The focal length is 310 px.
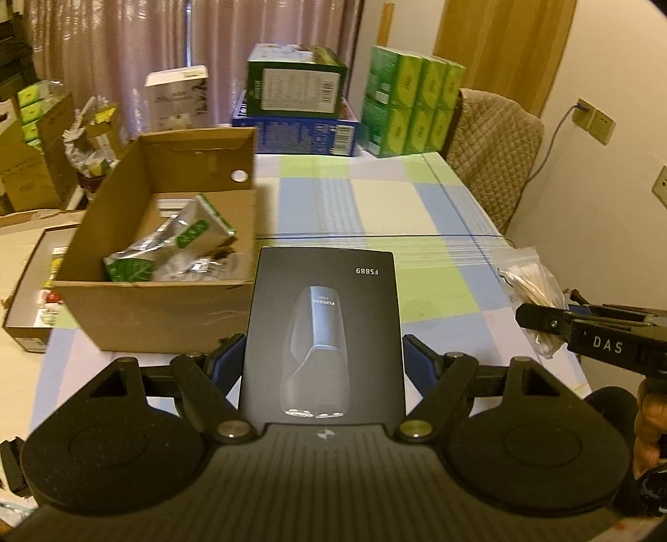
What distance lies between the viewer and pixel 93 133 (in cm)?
84.7

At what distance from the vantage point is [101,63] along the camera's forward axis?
3.451ft

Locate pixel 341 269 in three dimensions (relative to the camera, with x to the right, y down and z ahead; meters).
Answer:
(0.008, 0.003, 0.166)

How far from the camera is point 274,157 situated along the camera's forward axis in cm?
65.7

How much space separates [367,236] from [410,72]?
40.0 centimetres

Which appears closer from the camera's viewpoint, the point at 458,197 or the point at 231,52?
the point at 458,197

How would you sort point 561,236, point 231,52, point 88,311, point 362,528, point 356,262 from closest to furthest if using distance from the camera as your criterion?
point 362,528 < point 356,262 < point 88,311 < point 561,236 < point 231,52

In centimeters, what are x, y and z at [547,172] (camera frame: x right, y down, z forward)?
(80.0, -33.0, 87.8)

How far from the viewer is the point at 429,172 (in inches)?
28.13

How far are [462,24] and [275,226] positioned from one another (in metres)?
0.77

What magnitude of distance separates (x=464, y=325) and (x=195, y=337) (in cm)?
35.8

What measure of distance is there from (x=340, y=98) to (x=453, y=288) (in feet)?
1.45

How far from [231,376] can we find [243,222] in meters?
0.41

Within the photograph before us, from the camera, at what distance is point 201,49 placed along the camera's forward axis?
119.1 centimetres

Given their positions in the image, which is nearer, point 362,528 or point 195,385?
point 362,528

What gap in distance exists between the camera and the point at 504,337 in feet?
1.33

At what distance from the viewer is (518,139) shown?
0.85m

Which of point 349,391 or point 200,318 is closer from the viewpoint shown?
point 349,391

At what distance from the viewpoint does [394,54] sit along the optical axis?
539 mm

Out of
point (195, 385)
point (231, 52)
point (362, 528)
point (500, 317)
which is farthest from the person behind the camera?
point (231, 52)

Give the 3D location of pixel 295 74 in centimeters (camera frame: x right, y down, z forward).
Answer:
(-6.1, -37.8, 53.6)

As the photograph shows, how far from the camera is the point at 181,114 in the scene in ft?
1.83

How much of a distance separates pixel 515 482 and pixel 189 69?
76.7 centimetres
